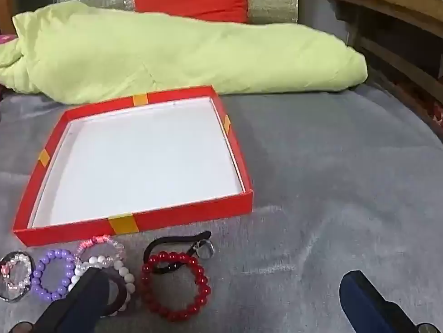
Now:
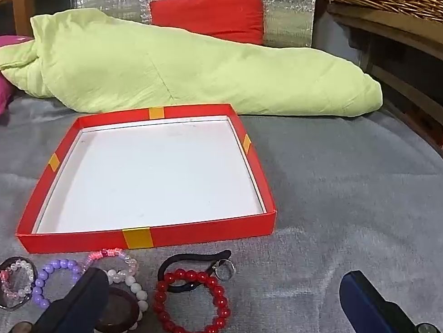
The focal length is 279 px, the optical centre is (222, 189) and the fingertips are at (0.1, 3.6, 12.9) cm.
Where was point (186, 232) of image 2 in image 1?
[169, 215]
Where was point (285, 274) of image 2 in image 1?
[264, 251]
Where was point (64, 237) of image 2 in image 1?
[57, 228]
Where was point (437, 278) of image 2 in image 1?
[423, 253]
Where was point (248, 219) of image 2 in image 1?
[228, 199]
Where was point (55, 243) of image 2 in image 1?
[49, 235]
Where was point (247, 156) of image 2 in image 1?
[227, 136]
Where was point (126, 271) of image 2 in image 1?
[114, 256]
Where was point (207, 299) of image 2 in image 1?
[189, 278]
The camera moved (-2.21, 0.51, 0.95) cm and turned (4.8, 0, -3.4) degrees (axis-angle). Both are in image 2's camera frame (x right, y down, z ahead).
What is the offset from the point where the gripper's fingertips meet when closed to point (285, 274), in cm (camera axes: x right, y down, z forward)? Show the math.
In image 1: (264, 251)
Lens distortion: too large to triangulate
Estimated depth ≈ 23.8 cm
Right of the camera ≈ 5.6 cm
Down from the camera ≈ 7.7 cm
From the fingertips = (right, down, depth) − fingertips = (5.6, 7.7, 23.8) − (0.1, 3.6, 12.9) = (5.5, 4.1, 10.9) cm
Would closing now pinch that exact spot? no
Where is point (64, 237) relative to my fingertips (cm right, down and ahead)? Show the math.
In image 1: (57, 228)
Lens distortion: too large to triangulate
Estimated depth ≈ 23.3 cm
Right of the camera ≈ -15.2 cm
Down from the camera ≈ 4.6 cm
From the fingertips = (right, down, depth) − fingertips = (-15.2, 4.6, 23.3) − (0.1, 3.6, 12.9) = (-15.3, 1.0, 10.4) cm
Would closing now pinch that exact spot? no
